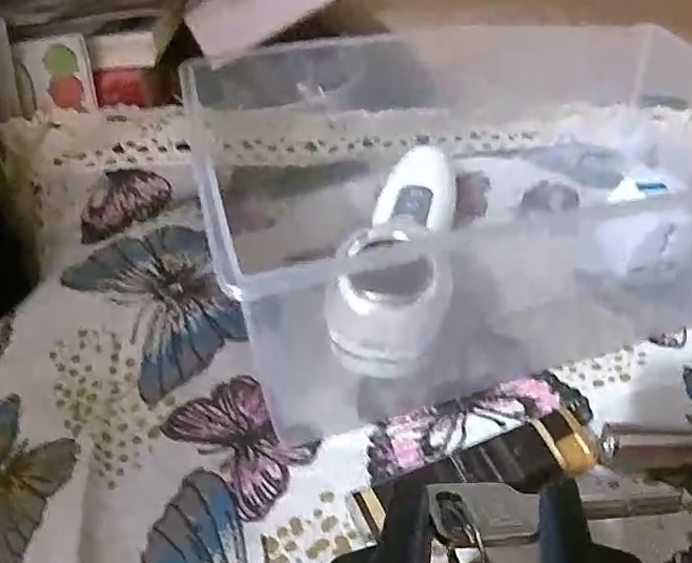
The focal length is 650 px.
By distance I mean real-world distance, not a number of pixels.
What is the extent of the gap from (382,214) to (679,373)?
13.5 centimetres

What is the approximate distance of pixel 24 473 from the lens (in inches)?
7.87

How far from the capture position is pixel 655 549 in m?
0.169

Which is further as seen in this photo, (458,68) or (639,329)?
(458,68)

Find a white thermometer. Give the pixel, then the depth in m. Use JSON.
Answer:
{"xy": [412, 199], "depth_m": 0.272}

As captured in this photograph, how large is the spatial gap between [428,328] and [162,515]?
0.100 meters

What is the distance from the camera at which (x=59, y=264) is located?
10.82 inches

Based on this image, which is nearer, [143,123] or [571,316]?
[571,316]

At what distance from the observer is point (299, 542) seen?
7.08 inches

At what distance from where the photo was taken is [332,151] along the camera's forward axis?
32.5 cm

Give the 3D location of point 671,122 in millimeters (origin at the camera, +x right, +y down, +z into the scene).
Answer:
(177, -93, 321)

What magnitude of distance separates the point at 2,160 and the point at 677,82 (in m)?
0.342

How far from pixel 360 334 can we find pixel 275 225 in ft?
0.433

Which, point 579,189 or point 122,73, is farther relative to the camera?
point 579,189

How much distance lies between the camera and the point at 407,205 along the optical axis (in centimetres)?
26.9

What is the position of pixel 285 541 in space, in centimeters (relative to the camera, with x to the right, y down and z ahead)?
(-2.0, 7.5, 18.0)

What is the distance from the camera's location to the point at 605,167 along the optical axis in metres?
0.337

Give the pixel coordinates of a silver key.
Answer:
(504, 513)

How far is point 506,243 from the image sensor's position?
0.171m
